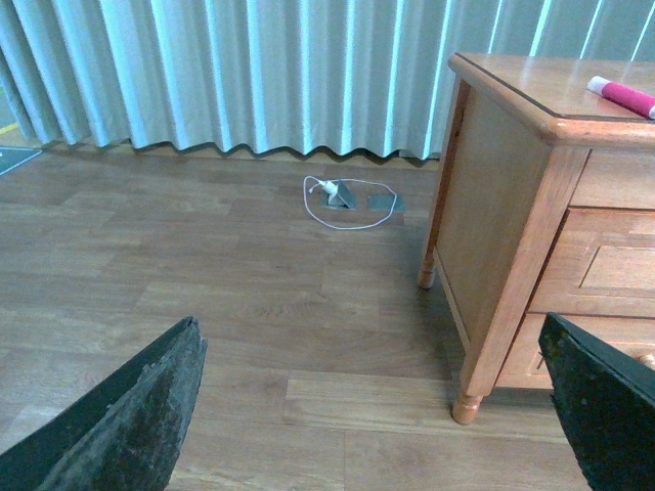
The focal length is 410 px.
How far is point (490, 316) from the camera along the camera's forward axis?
0.54m

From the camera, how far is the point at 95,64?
4.750 feet

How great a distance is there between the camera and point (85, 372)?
0.75 metres

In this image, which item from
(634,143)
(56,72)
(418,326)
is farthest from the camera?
(56,72)

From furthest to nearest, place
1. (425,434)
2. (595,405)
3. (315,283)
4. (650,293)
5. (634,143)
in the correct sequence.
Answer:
(315,283), (425,434), (650,293), (634,143), (595,405)

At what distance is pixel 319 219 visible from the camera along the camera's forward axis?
124.2 centimetres

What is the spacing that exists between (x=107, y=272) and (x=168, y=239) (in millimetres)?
179

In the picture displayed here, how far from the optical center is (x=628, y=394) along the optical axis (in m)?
0.07

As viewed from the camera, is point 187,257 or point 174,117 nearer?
point 187,257

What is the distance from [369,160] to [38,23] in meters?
1.25

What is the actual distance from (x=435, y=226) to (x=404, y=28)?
826 millimetres

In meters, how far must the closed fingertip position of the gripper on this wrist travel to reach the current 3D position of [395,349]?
0.75

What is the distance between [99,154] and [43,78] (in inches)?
11.97

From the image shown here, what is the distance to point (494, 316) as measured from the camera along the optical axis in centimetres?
52.3

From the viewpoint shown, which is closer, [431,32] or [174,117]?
[431,32]

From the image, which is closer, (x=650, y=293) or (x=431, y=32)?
(x=650, y=293)

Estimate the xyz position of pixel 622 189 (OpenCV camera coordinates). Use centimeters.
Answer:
(30.7, -6.4, 42.0)

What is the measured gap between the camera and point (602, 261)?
47.0cm

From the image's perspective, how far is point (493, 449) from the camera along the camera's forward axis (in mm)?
643

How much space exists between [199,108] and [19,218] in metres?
0.71

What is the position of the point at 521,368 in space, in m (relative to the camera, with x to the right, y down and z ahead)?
(0.278, 0.168, 0.580)

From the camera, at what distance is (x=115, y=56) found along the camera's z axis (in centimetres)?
138.5

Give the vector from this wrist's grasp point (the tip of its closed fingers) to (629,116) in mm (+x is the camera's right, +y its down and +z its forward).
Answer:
(276, -147, 281)

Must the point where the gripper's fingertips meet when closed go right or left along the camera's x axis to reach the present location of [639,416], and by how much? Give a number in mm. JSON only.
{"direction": "right", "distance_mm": 44}

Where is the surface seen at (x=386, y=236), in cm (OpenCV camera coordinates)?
(17.0, -4.2, 117.5)

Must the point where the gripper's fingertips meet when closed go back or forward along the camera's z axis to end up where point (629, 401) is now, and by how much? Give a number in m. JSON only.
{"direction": "back", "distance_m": 0.030}

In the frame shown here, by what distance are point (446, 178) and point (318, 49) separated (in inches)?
33.71
